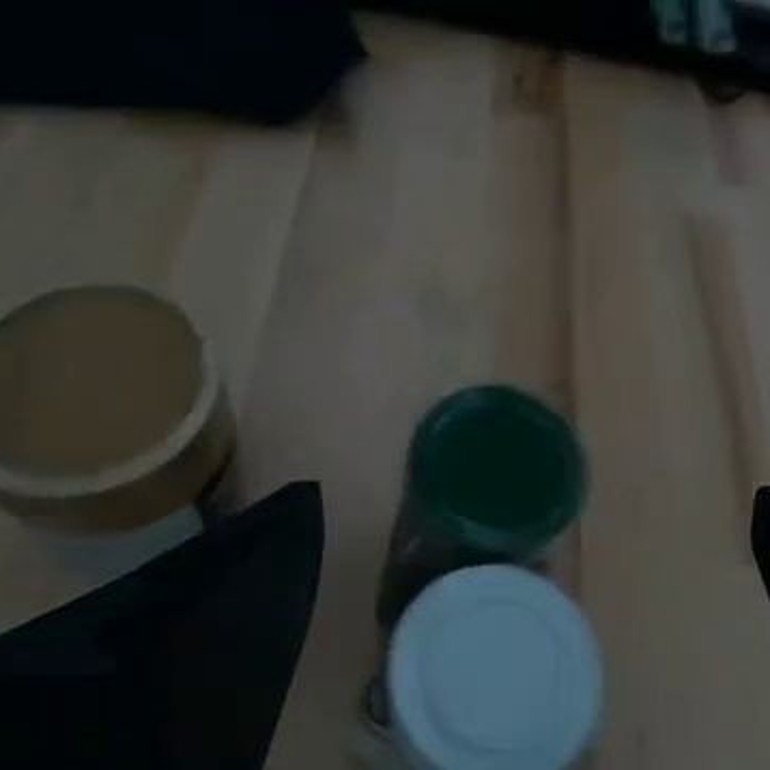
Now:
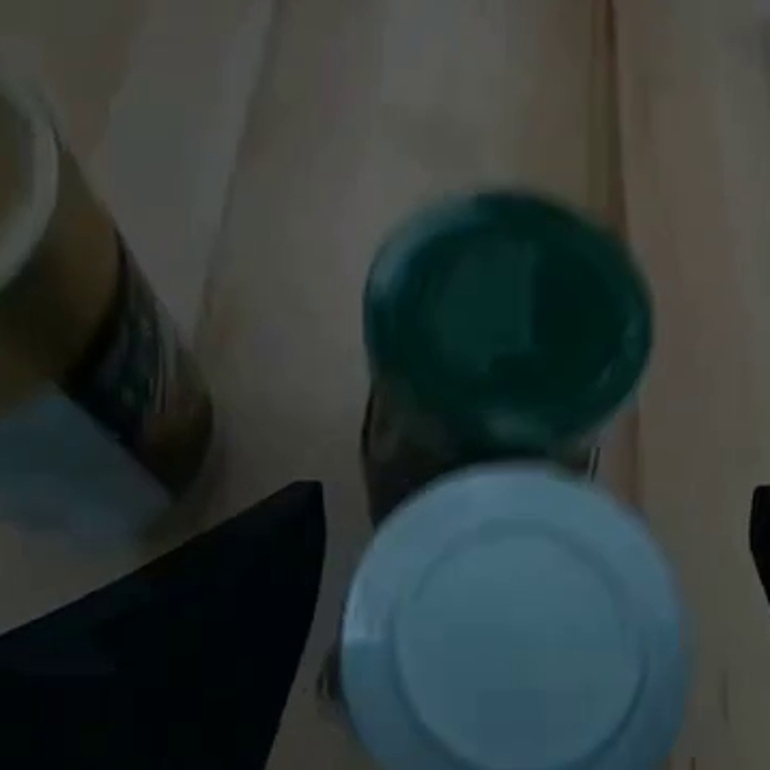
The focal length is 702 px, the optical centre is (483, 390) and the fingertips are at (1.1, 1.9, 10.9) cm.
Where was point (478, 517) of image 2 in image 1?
[475, 596]
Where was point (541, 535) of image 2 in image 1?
[515, 608]
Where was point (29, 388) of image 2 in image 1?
[175, 506]
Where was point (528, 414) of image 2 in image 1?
[507, 533]
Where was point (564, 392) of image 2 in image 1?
[531, 521]
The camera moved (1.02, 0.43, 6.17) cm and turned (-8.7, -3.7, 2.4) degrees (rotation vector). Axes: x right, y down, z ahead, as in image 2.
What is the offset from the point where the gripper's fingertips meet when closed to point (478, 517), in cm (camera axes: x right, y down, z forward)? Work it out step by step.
Match in image 1: (475, 596)
Lens distortion: small
Without the rotation = (475, 596) rotated by (8.7, 3.7, -2.4) degrees = (526, 484)
Parallax in x = 526 − 478 = 48 px
Pixels from centre = 526 − 483 = 43 px
Depth = (focal length × move right − pixels from centre × move ahead) / parallax = (702 × 1.02 − 43 × 6.17) / 48 = (716.04 − 265.31) / 48 = 450.73 / 48 = 9.4 cm
Right of the camera = (x − centre x) × depth / focal length = (478 − 483) × 9.4 / 702 = -0.1 cm
Down from the camera = (y − centre y) × depth / focal length = (517 − 390) × 9.4 / 702 = 1.7 cm
From the fingertips = (right, down, depth) − fingertips = (-0.1, 1.7, 9.4) − (1.1, 1.9, 10.9) = (-1.2, -0.2, -1.5) cm
Between the fingers? yes
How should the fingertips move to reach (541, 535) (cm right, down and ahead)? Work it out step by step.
Match in image 1: (515, 608)
Lens distortion: small
Without the rotation = (515, 608) rotated by (8.7, 3.7, -2.4) degrees = (565, 494)
Parallax in y = 494 − 535 = -41 px
Pixels from centre = 494 − 390 = 104 px
Depth = (focal length × move down − pixels from centre × move ahead) / parallax = (702 × 0.43 − 104 × 6.17) / (-41) = (301.86 − 641.68) / (-41) = -339.82 / (-41) = 8.3 cm
Right of the camera = (x − centre x) × depth / focal length = (541 − 483) × 8.3 / 702 = 0.7 cm
Down from the camera = (y − centre y) × depth / focal length = (535 − 390) × 8.3 / 702 = 1.7 cm
From the fingertips = (right, down, depth) − fingertips = (0.7, 1.7, 8.3) − (1.1, 1.9, 10.9) = (-0.4, -0.2, -2.6) cm
Between the fingers? maybe
